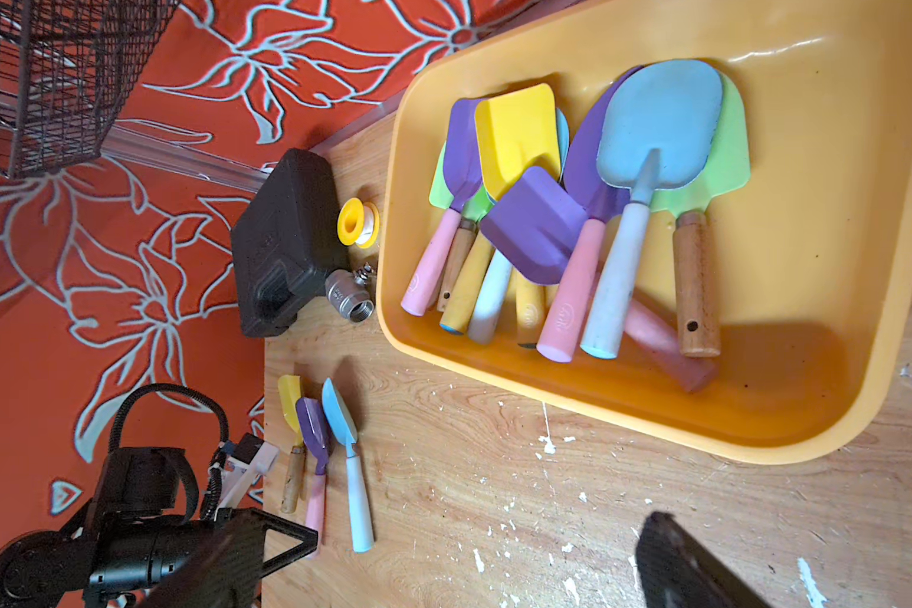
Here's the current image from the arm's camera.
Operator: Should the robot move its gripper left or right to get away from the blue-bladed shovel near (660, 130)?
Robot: left
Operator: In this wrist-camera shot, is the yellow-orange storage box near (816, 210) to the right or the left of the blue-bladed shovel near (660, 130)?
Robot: right
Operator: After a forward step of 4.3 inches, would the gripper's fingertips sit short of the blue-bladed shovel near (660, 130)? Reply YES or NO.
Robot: YES
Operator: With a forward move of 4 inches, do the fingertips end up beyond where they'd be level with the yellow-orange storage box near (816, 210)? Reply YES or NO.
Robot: NO
